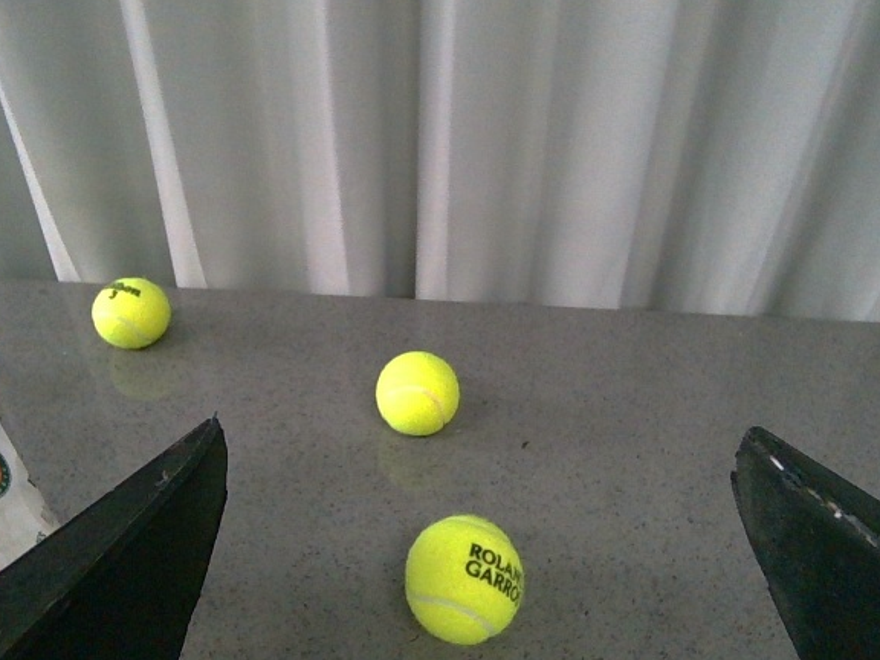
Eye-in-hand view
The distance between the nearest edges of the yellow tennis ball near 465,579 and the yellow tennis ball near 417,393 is 125 mm.
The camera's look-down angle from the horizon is 33 deg.
